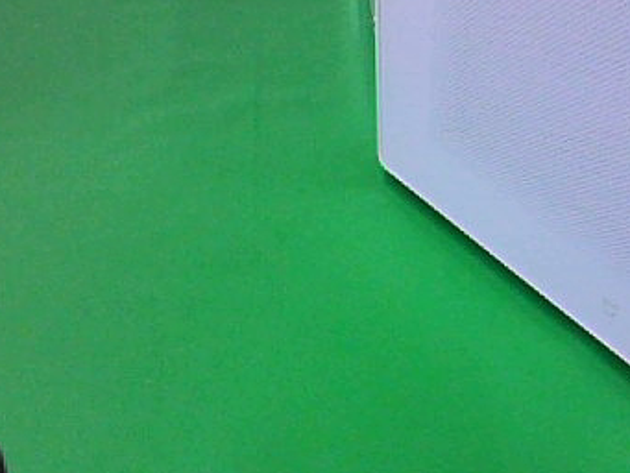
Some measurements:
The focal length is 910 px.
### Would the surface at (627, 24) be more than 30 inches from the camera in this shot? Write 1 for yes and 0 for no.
0

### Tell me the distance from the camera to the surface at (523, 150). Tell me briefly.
About 17.4 inches from the camera.

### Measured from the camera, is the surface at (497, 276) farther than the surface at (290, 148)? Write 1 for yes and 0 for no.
0

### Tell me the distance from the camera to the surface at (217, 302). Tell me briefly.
The camera is 20.1 inches from the surface at (217, 302).

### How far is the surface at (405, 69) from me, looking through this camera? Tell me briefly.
Looks like 19.6 inches.

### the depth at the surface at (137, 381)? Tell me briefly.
That's 18.7 inches.

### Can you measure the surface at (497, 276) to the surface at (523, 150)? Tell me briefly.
~3.6 inches

